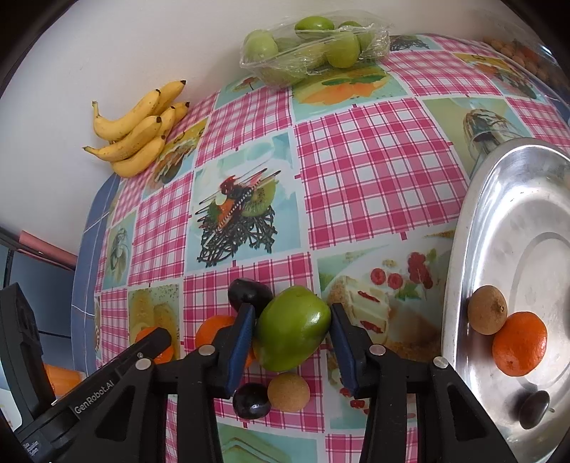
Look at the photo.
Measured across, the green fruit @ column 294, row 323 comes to 3.5 centimetres.
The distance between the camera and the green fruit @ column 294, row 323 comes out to 10.2 centimetres.
